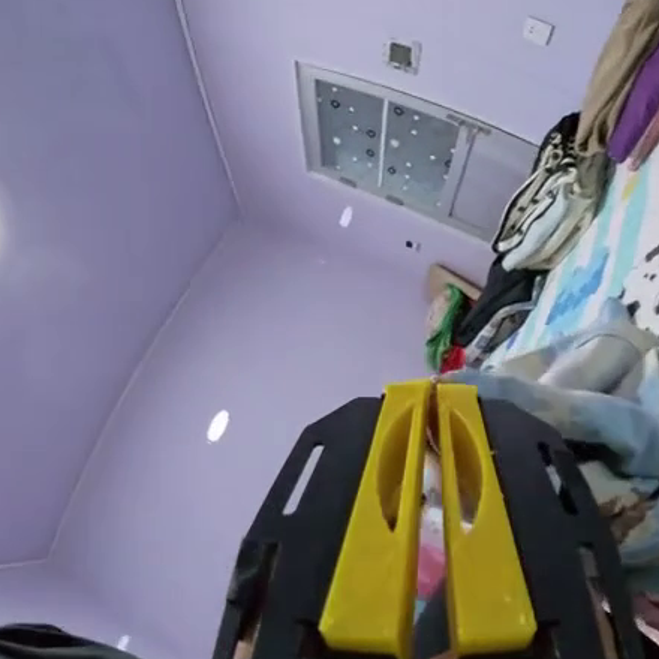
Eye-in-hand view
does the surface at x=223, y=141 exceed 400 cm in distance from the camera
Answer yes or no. No
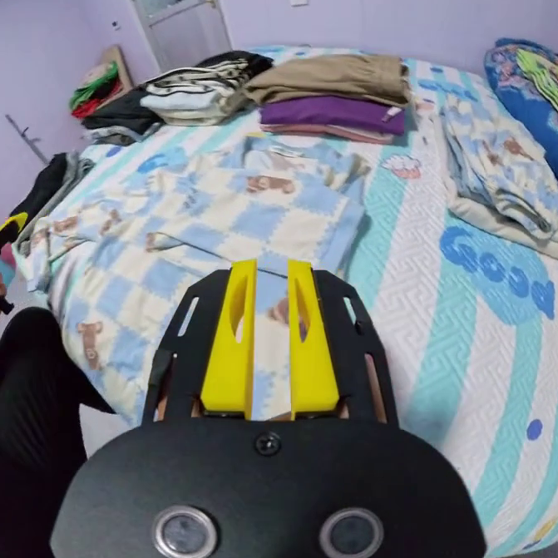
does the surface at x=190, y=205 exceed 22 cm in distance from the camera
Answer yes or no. Yes
